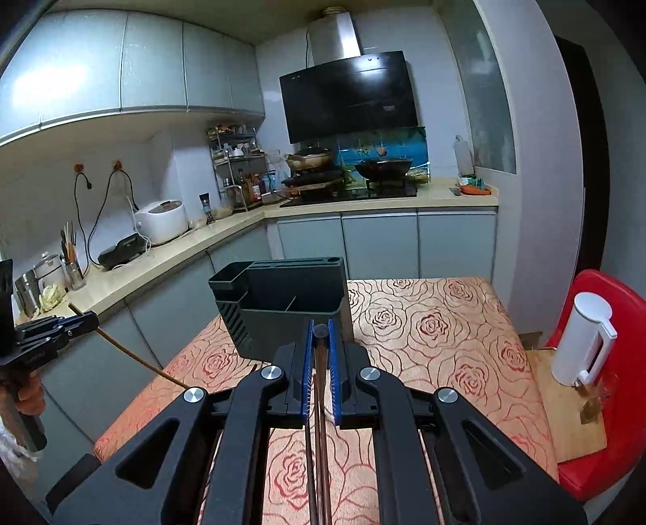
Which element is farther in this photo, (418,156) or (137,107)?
(418,156)

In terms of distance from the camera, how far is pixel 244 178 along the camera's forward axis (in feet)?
5.02

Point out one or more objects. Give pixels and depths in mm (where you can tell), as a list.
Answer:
- dark chopstick (321, 334): 116 mm
- red chair (623, 306)
- white jug (581, 339)

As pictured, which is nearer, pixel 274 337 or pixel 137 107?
pixel 274 337

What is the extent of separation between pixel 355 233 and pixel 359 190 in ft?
1.13

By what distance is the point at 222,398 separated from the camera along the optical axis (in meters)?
0.07

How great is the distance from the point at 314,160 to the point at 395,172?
448 mm

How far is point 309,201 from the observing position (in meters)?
1.32

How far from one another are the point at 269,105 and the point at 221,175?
679 mm

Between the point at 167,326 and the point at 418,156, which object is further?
the point at 418,156

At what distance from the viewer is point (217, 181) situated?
1.47 m

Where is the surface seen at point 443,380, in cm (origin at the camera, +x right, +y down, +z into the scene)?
(17.8, 16.7, 30.0)

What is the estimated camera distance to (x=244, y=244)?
1.20 meters

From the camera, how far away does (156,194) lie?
50.42 inches

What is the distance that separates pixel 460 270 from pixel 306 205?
2.776ft

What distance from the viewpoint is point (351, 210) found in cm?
114.8

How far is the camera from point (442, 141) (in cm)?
129.1

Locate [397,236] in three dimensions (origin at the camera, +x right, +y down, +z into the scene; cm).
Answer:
(35.7, -13.5, 111.2)
